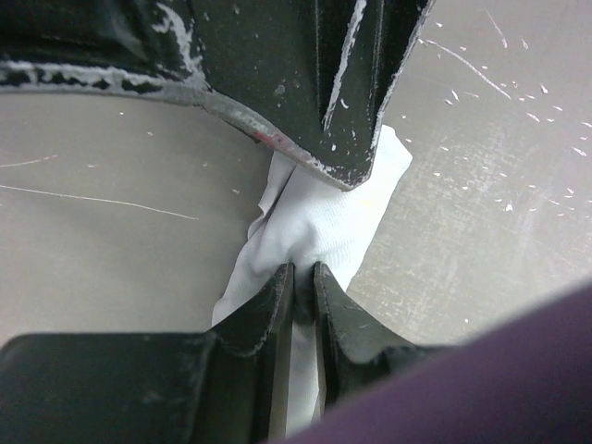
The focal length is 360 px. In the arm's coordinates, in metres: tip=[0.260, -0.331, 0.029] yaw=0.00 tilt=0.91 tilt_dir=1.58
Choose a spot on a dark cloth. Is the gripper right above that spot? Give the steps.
Dark cloth: pixel (514, 386)
Going straight down, the gripper lands at: (303, 269)
Offset right in the picture ~ 0.022 m
Offset up in the picture ~ 0.000 m
Picture right, in the arm's axes = (cos(yaw), sin(yaw)) = (cos(0.00), sin(0.00)) = (1.000, 0.000)
Picture up, in the arm's axes = (-sin(yaw), cos(yaw)) = (0.000, 1.000)
Move = offset right * picture right + offset up * picture up = 0.022 * (1.000, 0.000) + 0.000 * (0.000, 1.000) = (0.022, 0.000) m
New position = tip + move = (0.260, -0.331) + (0.022, 0.000) = (0.282, -0.331) m
Length of the move = sqrt(0.022**2 + 0.000**2) = 0.022 m
Lined up (within 0.02 m)? 0.022 >= 0.02, so no
